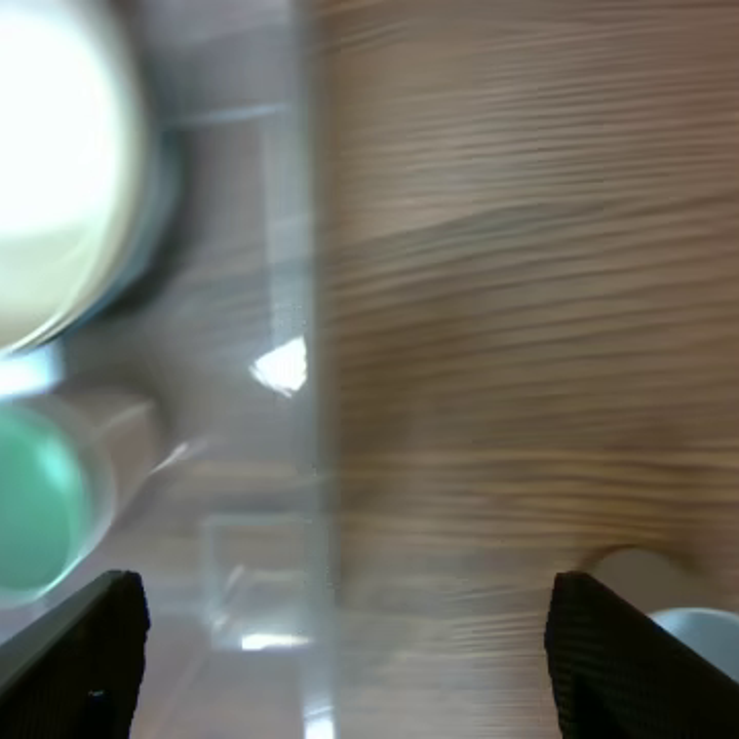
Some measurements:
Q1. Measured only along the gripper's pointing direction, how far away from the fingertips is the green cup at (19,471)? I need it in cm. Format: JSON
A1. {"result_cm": 14.8}

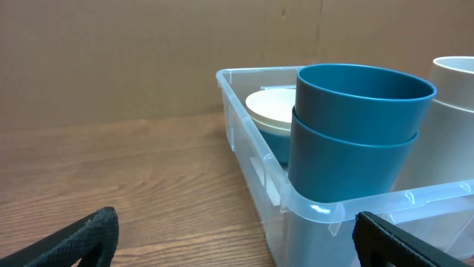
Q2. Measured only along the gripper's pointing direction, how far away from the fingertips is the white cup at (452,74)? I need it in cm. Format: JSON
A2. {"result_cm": 13.8}

